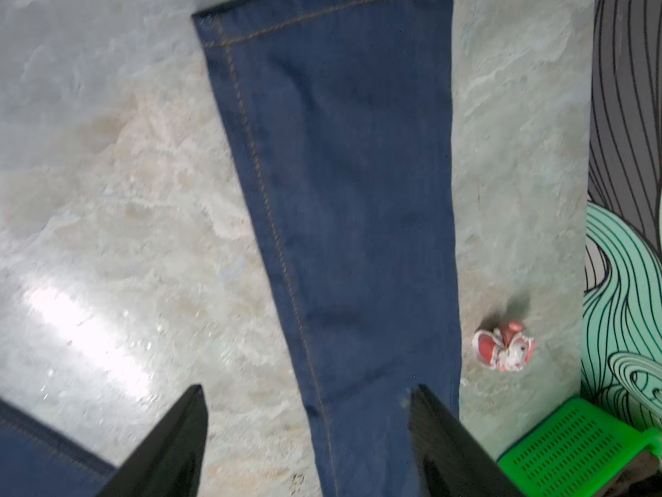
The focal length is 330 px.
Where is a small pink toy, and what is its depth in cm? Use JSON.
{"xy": [505, 347], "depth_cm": 36.0}
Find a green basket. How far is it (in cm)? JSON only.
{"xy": [578, 449], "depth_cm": 49.4}
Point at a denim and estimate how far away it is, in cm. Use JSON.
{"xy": [329, 55], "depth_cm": 20.6}
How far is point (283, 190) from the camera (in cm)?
22.5
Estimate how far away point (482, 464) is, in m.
0.064
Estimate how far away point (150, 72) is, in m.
0.176
